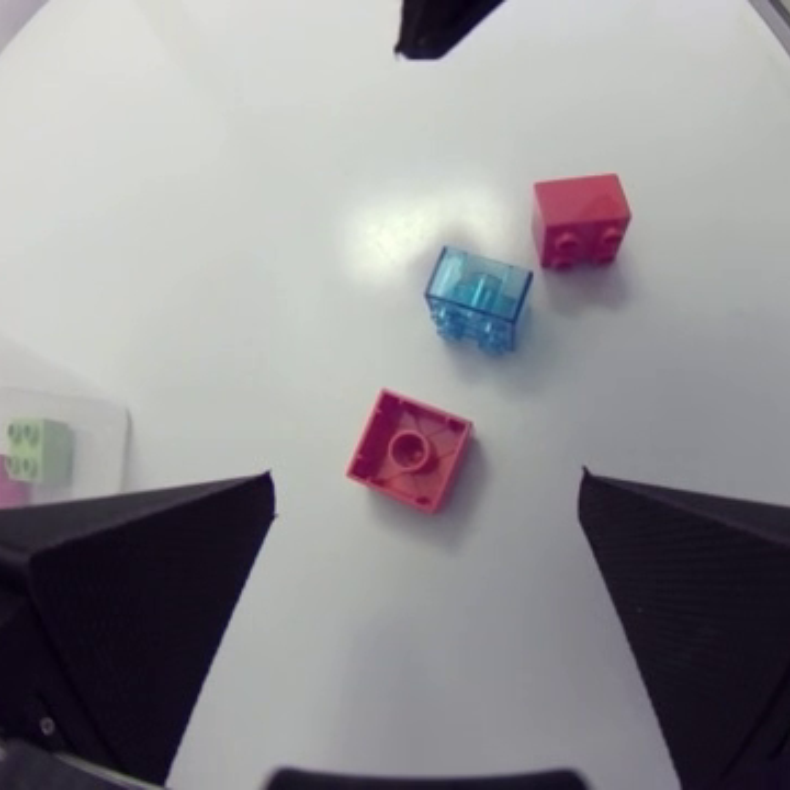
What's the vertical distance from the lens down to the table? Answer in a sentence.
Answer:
The camera is 0.177 m above the table.
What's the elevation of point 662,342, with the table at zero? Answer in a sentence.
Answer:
Relative to the table, the height of point 662,342 is 0.000 m.
